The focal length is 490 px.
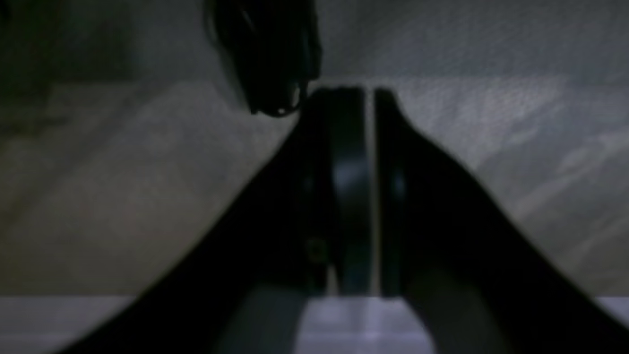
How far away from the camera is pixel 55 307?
3.113 ft

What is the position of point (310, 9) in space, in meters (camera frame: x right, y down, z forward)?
(-0.003, -0.167, 0.486)

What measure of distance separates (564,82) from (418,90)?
173 mm

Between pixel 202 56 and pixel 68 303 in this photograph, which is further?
pixel 68 303

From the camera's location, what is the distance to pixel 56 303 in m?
0.95

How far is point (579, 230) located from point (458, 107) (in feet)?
1.11

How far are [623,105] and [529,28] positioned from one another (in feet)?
0.58

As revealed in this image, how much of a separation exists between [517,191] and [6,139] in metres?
0.69

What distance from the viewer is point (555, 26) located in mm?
504

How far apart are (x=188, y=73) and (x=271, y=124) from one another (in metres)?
0.12

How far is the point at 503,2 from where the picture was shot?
48.8 centimetres

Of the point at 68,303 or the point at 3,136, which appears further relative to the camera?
the point at 68,303

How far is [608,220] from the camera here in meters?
0.72

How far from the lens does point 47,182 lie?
0.73m

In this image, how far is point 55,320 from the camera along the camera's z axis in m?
0.94

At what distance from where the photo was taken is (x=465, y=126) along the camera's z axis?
611mm

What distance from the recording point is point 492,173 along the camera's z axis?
667 mm

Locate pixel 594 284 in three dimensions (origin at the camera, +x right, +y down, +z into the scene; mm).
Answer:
(511, 197, 852)

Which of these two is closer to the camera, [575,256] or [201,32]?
[201,32]

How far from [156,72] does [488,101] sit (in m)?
0.40

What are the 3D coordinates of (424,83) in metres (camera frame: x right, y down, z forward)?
(0.131, -0.110, 0.567)
